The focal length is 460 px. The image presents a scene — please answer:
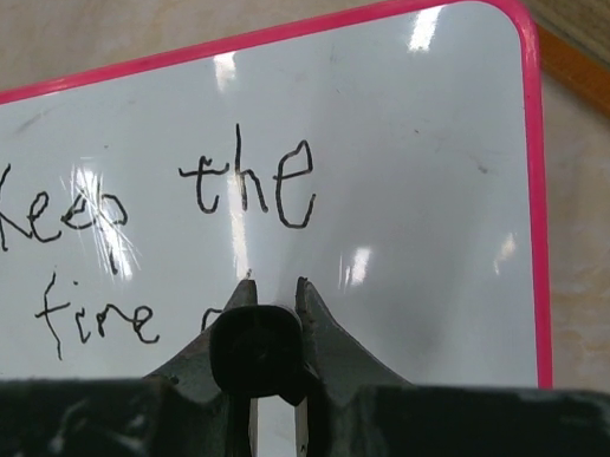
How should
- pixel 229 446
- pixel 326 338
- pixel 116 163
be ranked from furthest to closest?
1. pixel 116 163
2. pixel 326 338
3. pixel 229 446

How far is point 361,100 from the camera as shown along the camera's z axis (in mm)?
183

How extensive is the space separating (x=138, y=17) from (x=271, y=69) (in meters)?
0.396

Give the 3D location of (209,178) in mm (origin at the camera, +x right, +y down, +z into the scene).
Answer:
(-43, -22, 208)

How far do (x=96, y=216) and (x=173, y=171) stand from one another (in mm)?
51

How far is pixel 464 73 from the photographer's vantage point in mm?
171

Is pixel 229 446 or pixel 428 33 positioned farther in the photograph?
pixel 428 33

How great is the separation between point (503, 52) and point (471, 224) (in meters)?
0.064

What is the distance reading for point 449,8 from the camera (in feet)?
0.552

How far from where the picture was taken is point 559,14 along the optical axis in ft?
0.975

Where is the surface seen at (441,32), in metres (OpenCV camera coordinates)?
(0.050, -0.072, 0.170)

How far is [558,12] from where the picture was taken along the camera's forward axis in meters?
0.297

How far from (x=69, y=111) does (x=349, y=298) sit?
0.515 ft

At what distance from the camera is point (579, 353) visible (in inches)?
10.52

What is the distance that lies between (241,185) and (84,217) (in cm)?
8.8

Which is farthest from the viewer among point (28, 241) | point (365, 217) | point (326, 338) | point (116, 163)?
point (28, 241)

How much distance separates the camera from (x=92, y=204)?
0.743ft

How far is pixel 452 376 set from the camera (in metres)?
0.198

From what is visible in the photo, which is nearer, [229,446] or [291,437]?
[229,446]

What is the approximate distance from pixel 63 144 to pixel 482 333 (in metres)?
0.210

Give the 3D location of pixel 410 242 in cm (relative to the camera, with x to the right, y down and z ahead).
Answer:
(4.3, 0.6, 19.1)

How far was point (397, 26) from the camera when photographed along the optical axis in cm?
17.3

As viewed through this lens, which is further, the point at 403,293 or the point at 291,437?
the point at 291,437
